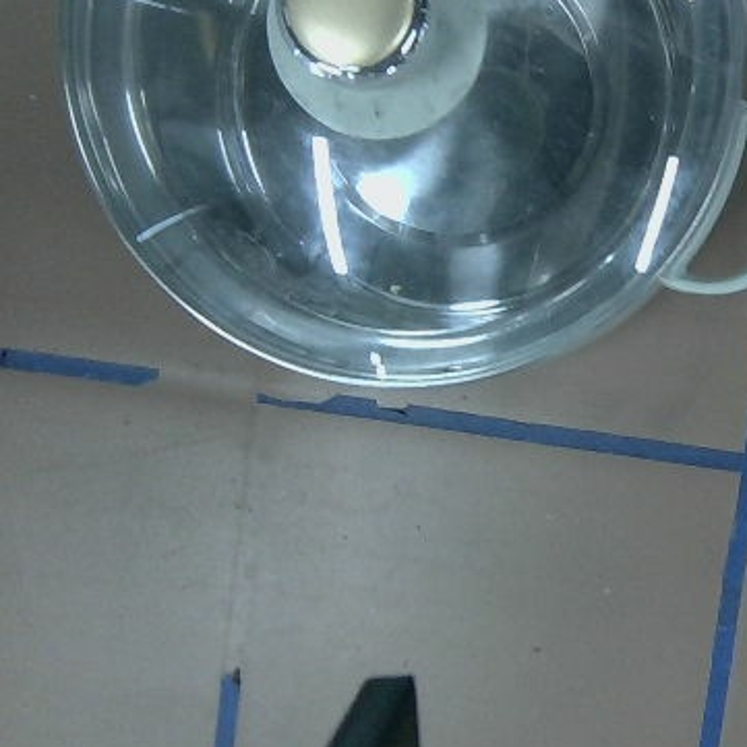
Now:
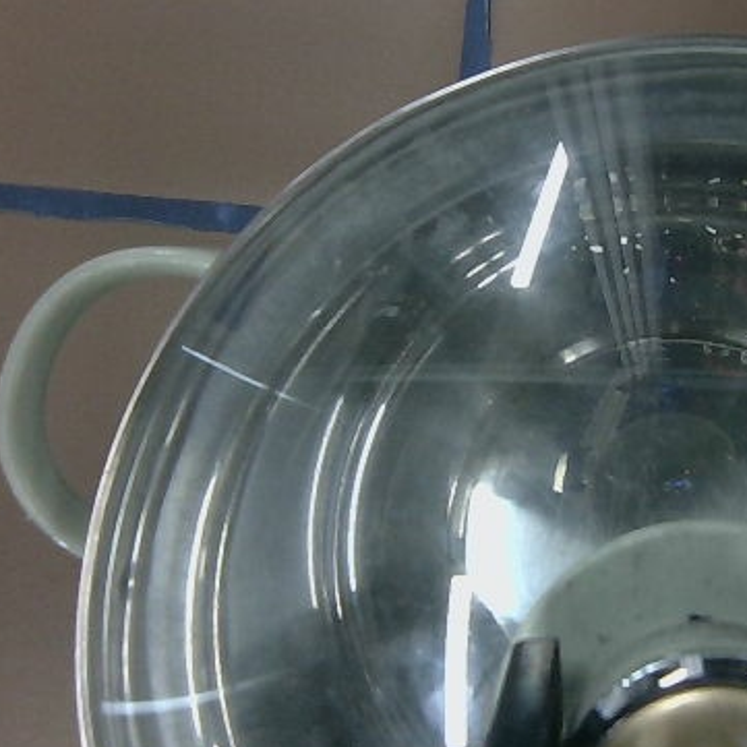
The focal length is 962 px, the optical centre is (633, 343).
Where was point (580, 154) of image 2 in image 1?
out of view
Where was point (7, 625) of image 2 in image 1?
[20, 176]
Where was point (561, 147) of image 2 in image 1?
out of view
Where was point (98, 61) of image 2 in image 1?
out of view
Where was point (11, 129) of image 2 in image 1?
out of view
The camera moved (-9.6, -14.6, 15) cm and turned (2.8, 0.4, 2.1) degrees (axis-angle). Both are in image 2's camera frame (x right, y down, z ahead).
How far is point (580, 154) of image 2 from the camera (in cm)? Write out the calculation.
Match in image 1: out of view, so can't triangulate
Depth by eye ≈ 20.5 cm
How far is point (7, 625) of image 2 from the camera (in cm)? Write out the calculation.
Match in image 1: (20, 176)
Lens distortion: small
Corrected for the turn = (20, 176) rotated by (-2.8, -0.4, -2.1) degrees = (10, 246)
Shift in y = 246 − 625 = -379 px
Pixels from centre = 246 − 343 = -97 px
Depth = (focal length × move down − pixels from centre × move ahead) / shift = (962 × (-14.6) − (-97) × 15) / (-379) = (-14045.2 − (-1455)) / (-379) = -12590.2 / (-379) = 33.2 cm
